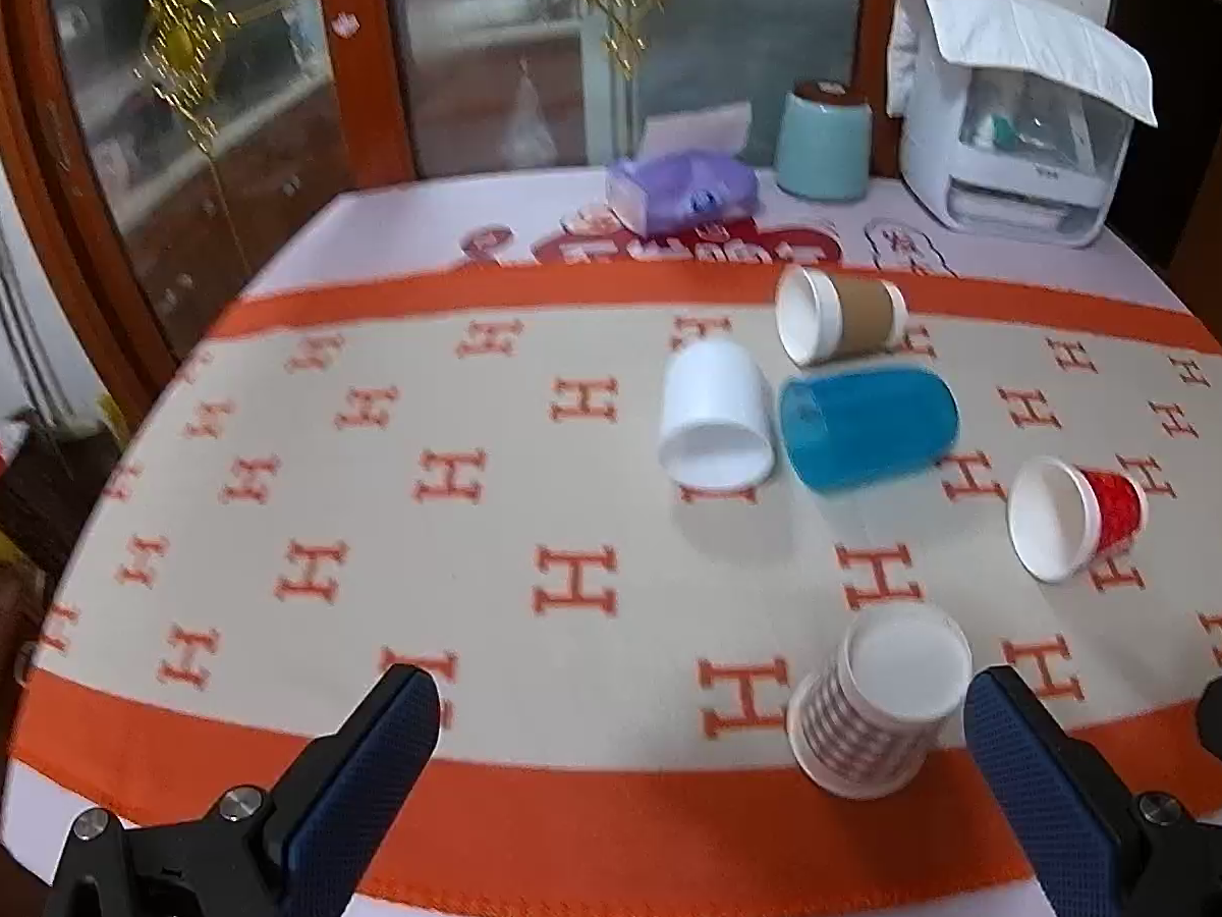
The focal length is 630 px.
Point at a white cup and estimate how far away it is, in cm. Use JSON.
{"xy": [717, 444], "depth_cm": 35.5}
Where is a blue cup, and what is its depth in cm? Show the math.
Position in the image: (864, 426)
Edges: (862, 370), (877, 480)
Apparent span = √((877 − 862)² + (480 − 370)²) = 111 px
Actual span ≈ 6.7 cm
Distance = focal length × actual span / apparent span = 630 × 6.7 / 111 = 38.0 cm
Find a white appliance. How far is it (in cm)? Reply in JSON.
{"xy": [1016, 100], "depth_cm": 52.1}
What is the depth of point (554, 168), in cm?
75.9
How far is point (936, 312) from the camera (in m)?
0.521
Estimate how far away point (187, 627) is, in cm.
30.0
